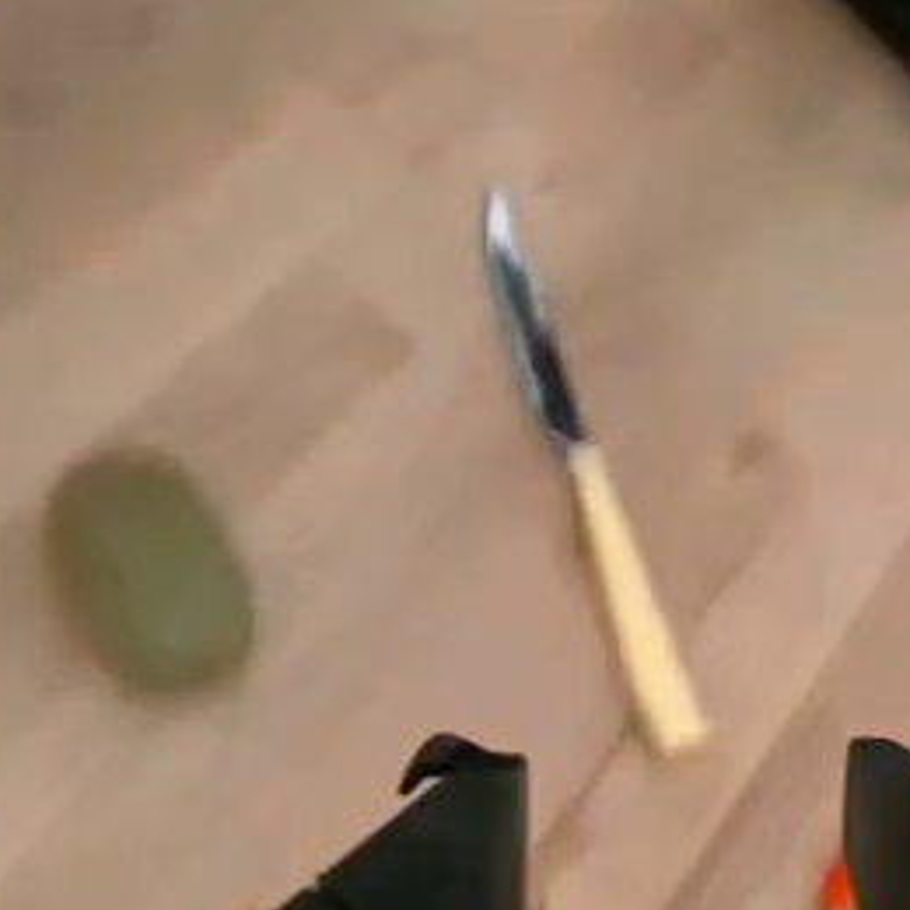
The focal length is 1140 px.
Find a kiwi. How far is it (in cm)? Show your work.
Pixel: (148, 568)
Edges: (97, 460), (199, 691)
Size in pixels = √((199 - 97)² + (691 - 460)²) = 253 px
Real size ≈ 6.9 cm
Depth = focal length · real size / size in pixels = 1140 · 6.9 / 253 = 31.1 cm
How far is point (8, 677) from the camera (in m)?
0.32
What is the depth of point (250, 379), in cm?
37.2
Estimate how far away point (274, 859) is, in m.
0.33
